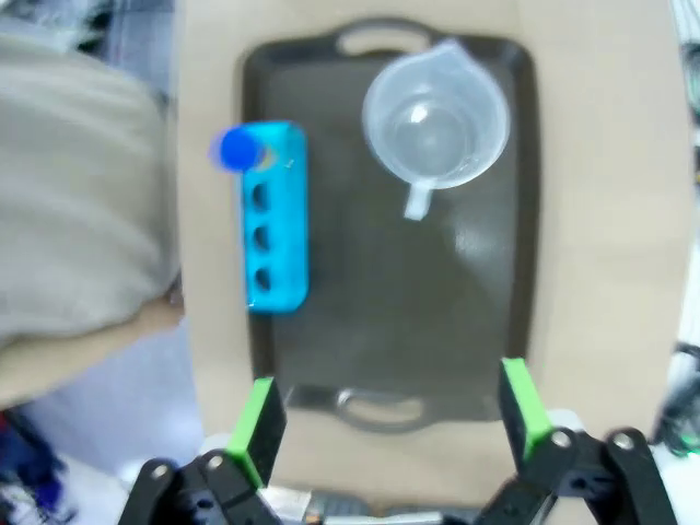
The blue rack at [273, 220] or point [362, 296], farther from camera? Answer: point [362, 296]
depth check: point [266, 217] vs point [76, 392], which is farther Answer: point [76, 392]
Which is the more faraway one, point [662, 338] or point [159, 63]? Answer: point [159, 63]
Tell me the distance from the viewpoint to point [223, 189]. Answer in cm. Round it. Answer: 41
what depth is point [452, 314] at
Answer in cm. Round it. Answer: 39
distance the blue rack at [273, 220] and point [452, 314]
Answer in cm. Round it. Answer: 20
